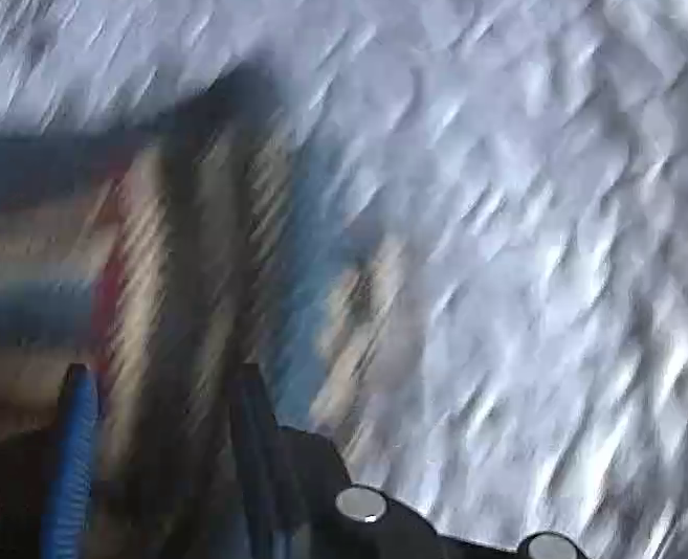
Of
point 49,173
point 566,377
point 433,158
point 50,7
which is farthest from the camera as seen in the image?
point 50,7

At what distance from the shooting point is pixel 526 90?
0.233 meters

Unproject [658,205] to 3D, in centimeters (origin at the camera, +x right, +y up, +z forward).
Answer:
(11.2, 2.2, 20.5)

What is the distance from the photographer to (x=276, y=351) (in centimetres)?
22.7

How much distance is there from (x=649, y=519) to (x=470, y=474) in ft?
0.208

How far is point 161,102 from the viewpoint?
28.8 cm

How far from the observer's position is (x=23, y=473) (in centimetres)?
8.3

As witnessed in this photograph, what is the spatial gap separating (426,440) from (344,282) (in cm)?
6.3

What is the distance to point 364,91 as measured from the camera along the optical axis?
0.255 metres

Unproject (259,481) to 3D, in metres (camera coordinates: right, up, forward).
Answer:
(-0.011, -0.029, 0.091)

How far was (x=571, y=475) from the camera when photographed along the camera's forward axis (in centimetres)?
19.1

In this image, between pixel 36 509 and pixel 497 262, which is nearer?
pixel 36 509

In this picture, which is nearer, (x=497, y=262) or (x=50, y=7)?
(x=497, y=262)

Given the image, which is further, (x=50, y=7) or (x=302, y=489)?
(x=50, y=7)

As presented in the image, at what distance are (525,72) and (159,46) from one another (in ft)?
0.598

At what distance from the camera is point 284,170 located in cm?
25.2

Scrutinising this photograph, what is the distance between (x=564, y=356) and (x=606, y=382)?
0.017 m

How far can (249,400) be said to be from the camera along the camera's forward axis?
0.367ft

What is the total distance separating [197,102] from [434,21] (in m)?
0.113

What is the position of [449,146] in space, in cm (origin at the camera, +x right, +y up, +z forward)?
(4.1, 4.8, 23.6)

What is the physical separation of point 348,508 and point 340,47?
0.736ft

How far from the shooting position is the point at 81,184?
282 millimetres

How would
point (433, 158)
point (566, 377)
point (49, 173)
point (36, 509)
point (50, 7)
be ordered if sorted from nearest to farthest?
point (36, 509)
point (566, 377)
point (433, 158)
point (49, 173)
point (50, 7)
